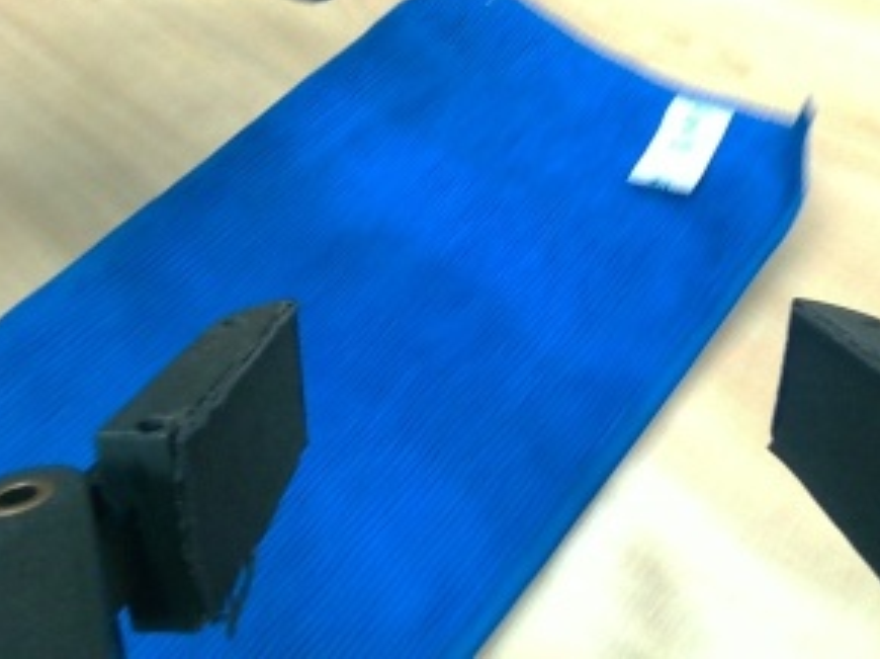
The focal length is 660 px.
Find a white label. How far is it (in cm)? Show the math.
Position in the image: (672, 165)
Edges: (657, 134), (709, 160)
Span in pixels = sqrt((709 - 657)**2 + (160 - 134)**2) = 58 px
True span ~ 1.9 cm
Depth = focal length * true span / span in pixels = 660 * 1.9 / 58 = 21.6 cm
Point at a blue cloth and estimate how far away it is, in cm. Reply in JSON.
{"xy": [514, 286], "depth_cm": 19.7}
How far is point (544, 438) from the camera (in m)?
0.172
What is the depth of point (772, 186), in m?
0.204
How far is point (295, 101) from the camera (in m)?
0.237
